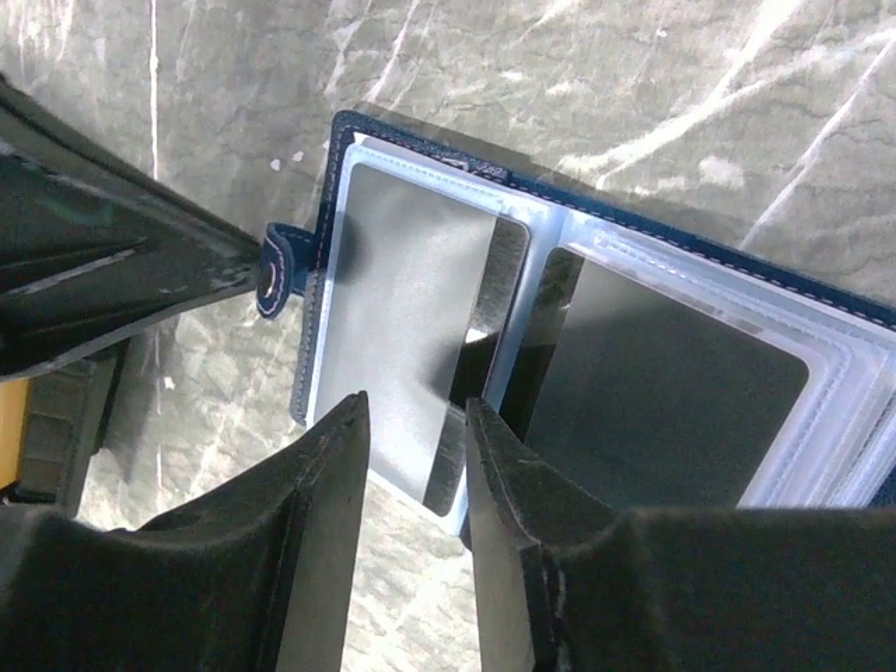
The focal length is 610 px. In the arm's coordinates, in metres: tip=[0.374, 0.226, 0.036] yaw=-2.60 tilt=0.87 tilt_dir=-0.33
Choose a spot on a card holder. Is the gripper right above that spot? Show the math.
Card holder: at (779, 395)
Going straight down, the gripper lands at: (443, 396)
Error right in the picture ~ 0.076 m
Error up in the picture ~ 0.016 m
Picture right, in the arm's axes = (cos(yaw), sin(yaw)) = (cos(-2.60), sin(-2.60)) = (-0.857, -0.516)
Picture up, in the arm's axes = (-sin(yaw), cos(yaw)) = (0.516, -0.857)
Move = error right * picture right + error up * picture up = 0.076 * (-0.857, -0.516) + 0.016 * (0.516, -0.857) = (-0.057, -0.053) m
Goal = tip + move = (0.374, 0.226) + (-0.057, -0.053) = (0.317, 0.173) m
Length of the move = sqrt((-0.057)**2 + (-0.053)**2) = 0.078 m
Lined up (within 0.02 m)? 0.078 >= 0.02, so no
